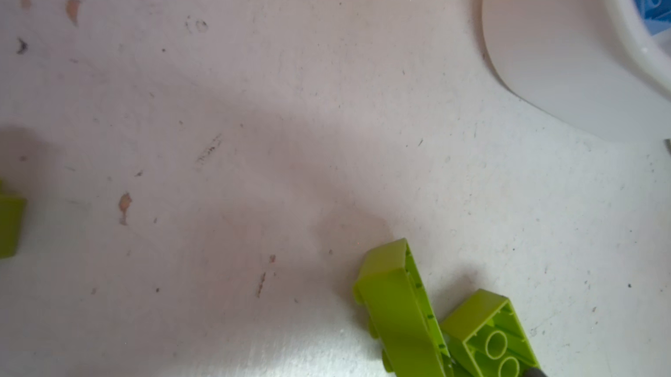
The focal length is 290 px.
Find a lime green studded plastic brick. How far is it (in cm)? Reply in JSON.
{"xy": [486, 336], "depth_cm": 14.0}
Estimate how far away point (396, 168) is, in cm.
14.3
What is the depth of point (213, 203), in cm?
11.8
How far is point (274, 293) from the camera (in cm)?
12.8
